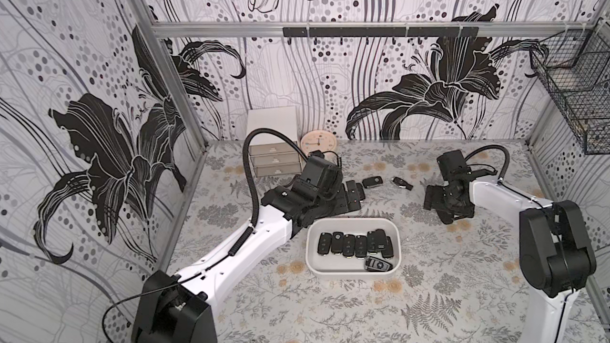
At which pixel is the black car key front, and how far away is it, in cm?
(348, 241), 96.8 cm
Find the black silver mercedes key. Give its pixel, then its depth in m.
(399, 181), 1.107 m
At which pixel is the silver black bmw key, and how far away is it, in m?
(372, 263), 0.927 m
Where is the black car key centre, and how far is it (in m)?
(360, 243), 0.960 m
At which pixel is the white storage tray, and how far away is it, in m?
(332, 263), 0.943 m
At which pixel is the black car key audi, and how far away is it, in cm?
(377, 238), 96.7 cm
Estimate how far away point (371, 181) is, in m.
1.11
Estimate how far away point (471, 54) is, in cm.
102.4
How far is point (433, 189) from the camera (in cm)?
93.4
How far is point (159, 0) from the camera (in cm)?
88.6
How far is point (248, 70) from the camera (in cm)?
105.5
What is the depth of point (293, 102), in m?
1.15
